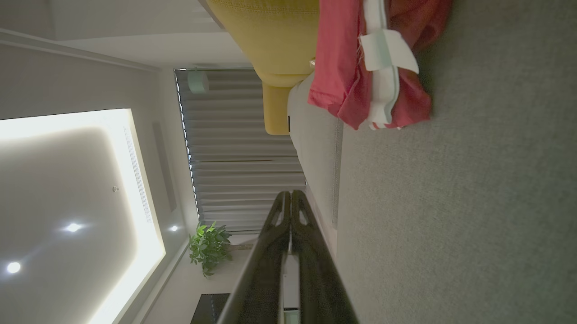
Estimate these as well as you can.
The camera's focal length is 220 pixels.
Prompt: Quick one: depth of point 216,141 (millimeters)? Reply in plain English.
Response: From the viewpoint of this photo, point 216,141 is 3835 millimeters away.

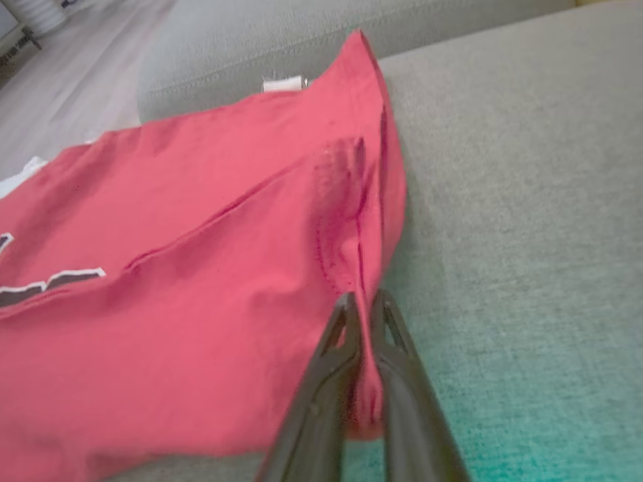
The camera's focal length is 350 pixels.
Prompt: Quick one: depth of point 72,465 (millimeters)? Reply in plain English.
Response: From the viewpoint of this photo, point 72,465 is 114 millimeters away.

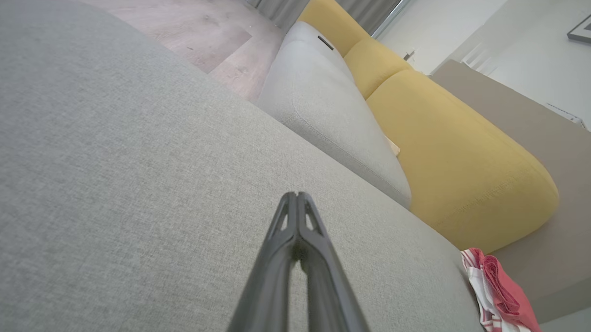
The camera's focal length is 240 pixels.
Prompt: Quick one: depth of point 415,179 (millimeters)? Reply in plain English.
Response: From the viewpoint of this photo, point 415,179 is 916 millimeters away.

